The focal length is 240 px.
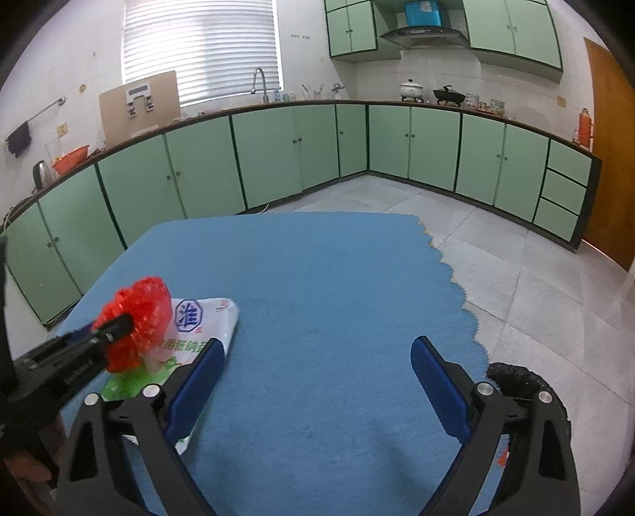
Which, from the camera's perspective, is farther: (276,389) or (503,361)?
(503,361)

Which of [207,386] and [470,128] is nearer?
[207,386]

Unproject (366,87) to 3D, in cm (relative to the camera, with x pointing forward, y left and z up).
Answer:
(230.1, -58.9, 222.9)

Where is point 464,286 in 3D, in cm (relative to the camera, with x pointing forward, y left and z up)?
(96.7, -66.9, -7.4)

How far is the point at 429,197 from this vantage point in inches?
72.63

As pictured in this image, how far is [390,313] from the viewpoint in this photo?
0.218m

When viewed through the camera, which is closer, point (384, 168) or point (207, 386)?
point (207, 386)

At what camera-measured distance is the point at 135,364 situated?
0.506 ft

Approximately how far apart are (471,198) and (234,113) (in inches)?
75.08

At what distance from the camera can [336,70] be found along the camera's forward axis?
210.6 cm

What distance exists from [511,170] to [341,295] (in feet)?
6.350

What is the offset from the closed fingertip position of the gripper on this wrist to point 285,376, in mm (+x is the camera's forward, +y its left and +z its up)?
(47, 27, -46)

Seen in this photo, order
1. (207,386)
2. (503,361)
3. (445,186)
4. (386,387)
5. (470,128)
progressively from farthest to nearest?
(445,186) > (470,128) > (503,361) > (386,387) > (207,386)

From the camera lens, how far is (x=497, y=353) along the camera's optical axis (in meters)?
0.672

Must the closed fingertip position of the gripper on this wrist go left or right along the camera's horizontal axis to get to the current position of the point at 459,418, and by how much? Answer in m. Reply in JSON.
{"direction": "right", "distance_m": 0.047}

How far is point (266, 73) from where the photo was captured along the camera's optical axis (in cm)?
167.8

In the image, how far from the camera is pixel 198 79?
1.330 m

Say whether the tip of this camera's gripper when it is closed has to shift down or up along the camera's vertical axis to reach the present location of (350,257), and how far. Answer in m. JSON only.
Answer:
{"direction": "up", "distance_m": 0.053}

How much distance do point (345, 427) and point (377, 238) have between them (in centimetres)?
25.1

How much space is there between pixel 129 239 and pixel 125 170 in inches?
16.72

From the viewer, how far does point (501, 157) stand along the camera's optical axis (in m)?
1.302

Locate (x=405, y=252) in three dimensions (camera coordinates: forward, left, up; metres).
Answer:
(0.295, -0.111, 0.023)

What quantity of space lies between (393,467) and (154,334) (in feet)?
0.680

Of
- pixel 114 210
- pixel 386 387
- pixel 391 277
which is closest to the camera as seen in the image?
pixel 386 387

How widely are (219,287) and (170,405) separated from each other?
0.729 feet

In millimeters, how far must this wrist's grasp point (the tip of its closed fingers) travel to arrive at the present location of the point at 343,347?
72

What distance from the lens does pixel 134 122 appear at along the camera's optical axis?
98.4 centimetres
